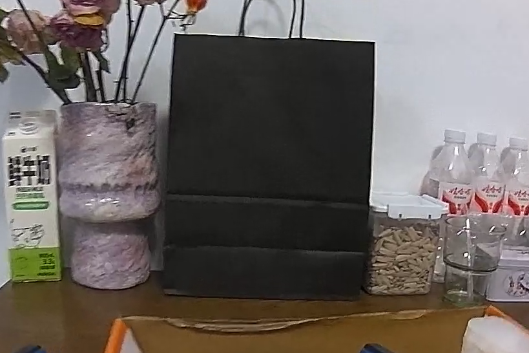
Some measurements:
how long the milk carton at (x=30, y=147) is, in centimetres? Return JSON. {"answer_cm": 23.8}
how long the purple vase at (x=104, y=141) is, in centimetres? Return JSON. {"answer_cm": 24.3}
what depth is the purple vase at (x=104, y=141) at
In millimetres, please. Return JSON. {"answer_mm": 580}
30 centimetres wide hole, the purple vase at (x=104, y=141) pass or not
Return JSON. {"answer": true}
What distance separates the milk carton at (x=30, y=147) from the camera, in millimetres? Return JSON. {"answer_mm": 616}
